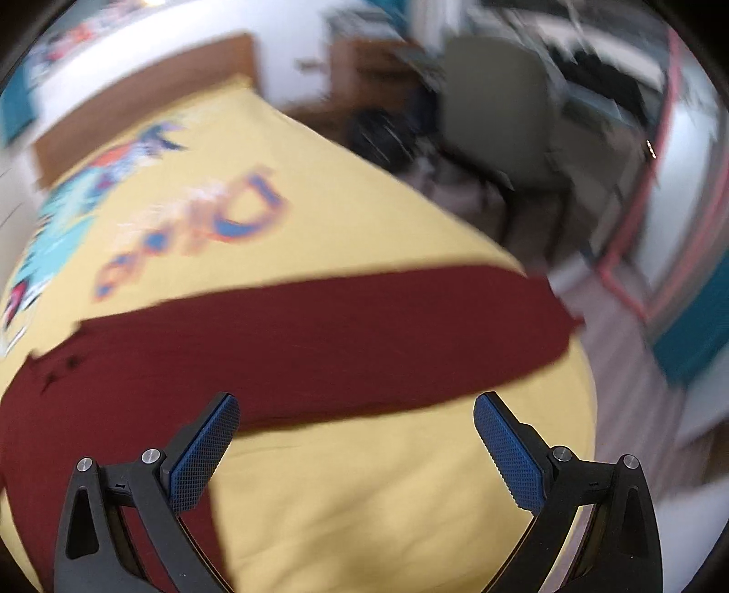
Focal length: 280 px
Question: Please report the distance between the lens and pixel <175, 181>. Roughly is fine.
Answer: 540 millimetres

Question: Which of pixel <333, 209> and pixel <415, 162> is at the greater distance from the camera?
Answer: pixel <415, 162>

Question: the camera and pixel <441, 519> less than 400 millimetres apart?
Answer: yes

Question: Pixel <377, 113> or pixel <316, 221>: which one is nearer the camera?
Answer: pixel <316, 221>

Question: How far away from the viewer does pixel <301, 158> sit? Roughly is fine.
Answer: 544 millimetres

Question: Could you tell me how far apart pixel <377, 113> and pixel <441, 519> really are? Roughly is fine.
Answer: 1746 millimetres

